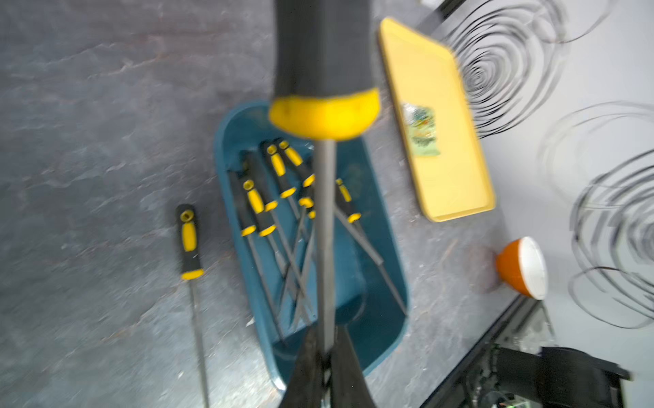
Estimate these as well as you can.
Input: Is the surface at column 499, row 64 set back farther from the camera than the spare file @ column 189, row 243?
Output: Yes
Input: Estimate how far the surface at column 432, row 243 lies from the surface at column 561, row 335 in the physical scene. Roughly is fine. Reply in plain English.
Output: About 50 cm apart.
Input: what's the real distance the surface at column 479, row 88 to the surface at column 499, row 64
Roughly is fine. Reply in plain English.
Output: Close to 6 cm.
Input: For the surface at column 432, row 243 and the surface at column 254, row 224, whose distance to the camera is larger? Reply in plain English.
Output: the surface at column 432, row 243
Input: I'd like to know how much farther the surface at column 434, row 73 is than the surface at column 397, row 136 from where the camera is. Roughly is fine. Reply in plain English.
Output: Looks like 11 cm.
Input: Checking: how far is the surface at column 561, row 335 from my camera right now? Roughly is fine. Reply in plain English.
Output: I'd say 57 cm.
